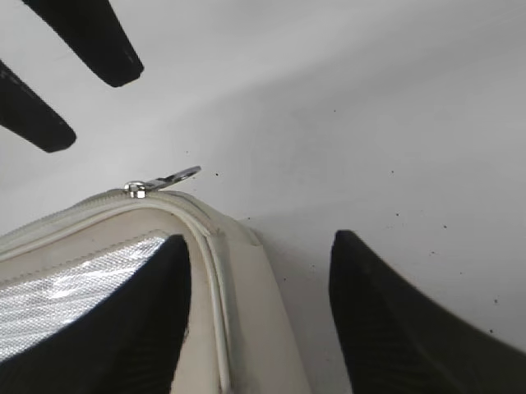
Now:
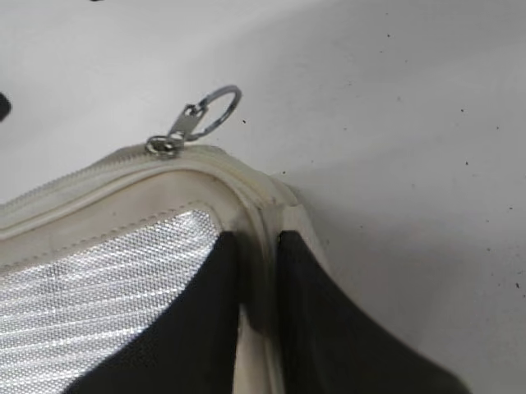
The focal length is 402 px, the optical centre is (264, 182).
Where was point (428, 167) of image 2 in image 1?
[366, 217]
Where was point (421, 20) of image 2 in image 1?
[359, 99]
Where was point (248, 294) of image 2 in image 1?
moved
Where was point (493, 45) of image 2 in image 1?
[415, 121]
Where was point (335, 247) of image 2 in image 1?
[290, 284]
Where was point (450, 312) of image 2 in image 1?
hidden
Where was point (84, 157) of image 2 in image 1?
[75, 202]
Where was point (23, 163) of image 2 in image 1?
[19, 206]
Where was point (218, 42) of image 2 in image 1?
[197, 109]
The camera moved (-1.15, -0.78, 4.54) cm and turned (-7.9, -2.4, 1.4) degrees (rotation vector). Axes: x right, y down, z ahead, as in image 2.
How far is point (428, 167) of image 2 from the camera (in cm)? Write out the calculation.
In image 1: (366, 217)
Lens distortion: small
Corrected for the turn = (366, 217) rotated by (7.9, 2.4, -1.4) degrees = (384, 159)
Disparity in x = 384 - 428 = -44 px
Pixels from centre = 384 - 264 = 120 px
Depth = (focal length * move right - pixels from centre * move ahead) / disparity = (402 * (-1.15) - 120 * 4.54) / (-44) = (-462.3 - 544.8) / (-44) = -1007.1 / (-44) = 22.9 cm
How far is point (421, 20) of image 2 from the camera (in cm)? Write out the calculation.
In image 1: (359, 99)
Lens distortion: small
Corrected for the turn = (359, 99) rotated by (7.9, 2.4, -1.4) degrees = (378, 35)
Disparity in x = 378 - 421 = -43 px
Pixels from centre = 378 - 264 = 114 px
Depth = (focal length * move right - pixels from centre * move ahead) / disparity = (402 * (-1.15) - 114 * 4.54) / (-43) = (-462.3 - 517.56) / (-43) = -979.86 / (-43) = 22.8 cm
